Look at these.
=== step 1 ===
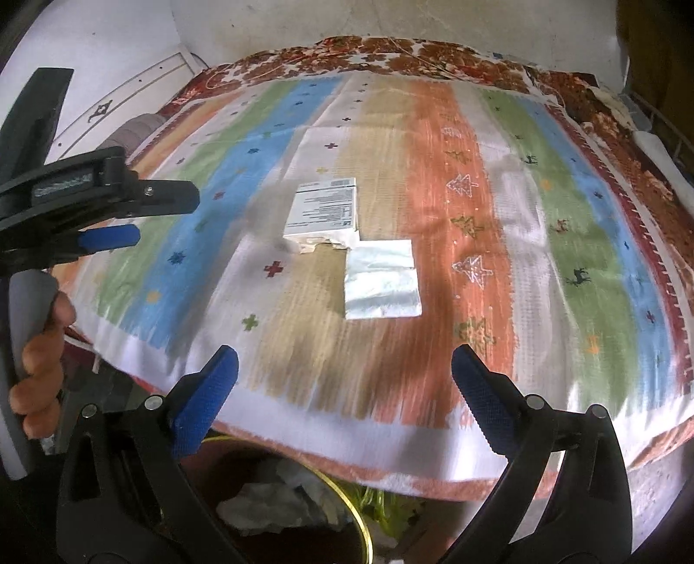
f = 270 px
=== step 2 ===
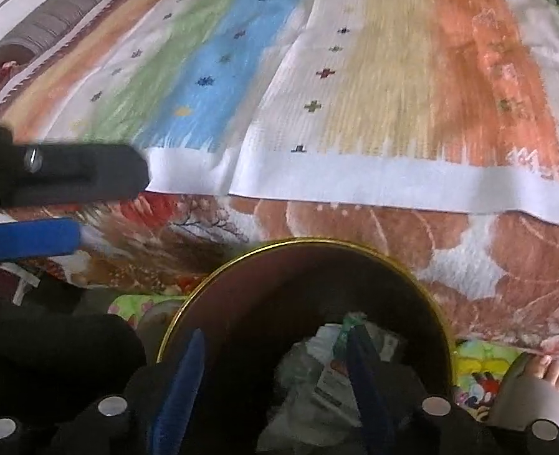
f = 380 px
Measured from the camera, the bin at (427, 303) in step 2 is 10.9 inches away.
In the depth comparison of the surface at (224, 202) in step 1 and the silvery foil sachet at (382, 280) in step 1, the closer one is the silvery foil sachet at (382, 280) in step 1.
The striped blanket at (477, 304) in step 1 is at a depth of 8.4 inches.
